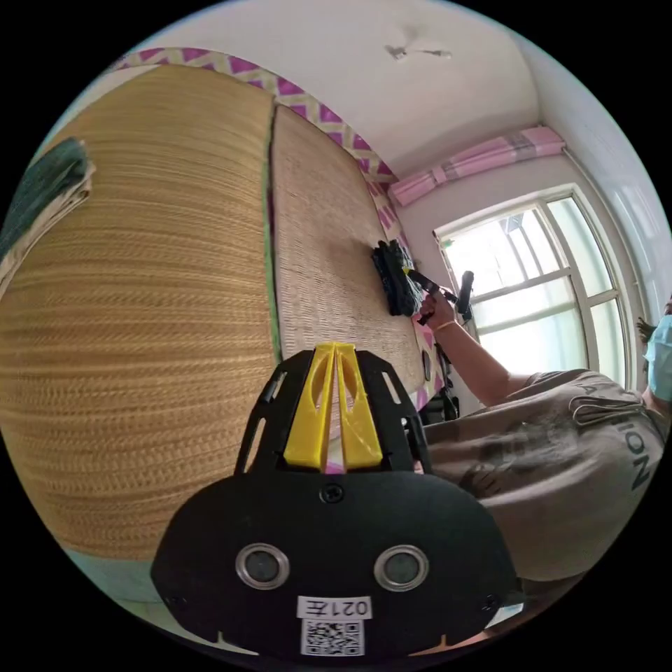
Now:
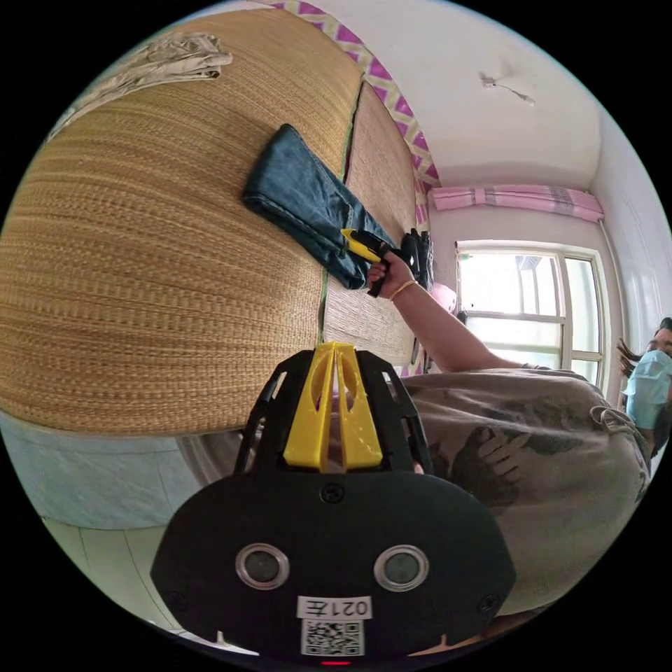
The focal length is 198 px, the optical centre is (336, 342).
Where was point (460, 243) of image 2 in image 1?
[438, 230]
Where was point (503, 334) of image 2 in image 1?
[515, 308]
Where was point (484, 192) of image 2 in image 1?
[442, 169]
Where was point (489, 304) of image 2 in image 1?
[491, 283]
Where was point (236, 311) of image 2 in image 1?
[186, 453]
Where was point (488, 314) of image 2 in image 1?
[494, 294]
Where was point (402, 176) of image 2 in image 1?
[351, 188]
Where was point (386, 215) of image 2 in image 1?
[343, 242]
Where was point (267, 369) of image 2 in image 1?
hidden
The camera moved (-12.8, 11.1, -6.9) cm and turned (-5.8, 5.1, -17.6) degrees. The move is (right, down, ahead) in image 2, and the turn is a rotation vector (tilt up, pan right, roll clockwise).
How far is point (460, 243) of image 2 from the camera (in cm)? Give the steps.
Same point in image 1: (438, 230)
Lens distortion: too large to triangulate
Depth ≈ 163.9 cm
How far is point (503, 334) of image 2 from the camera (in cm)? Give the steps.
Same point in image 1: (515, 308)
Lens distortion: too large to triangulate
Depth ≈ 152.9 cm
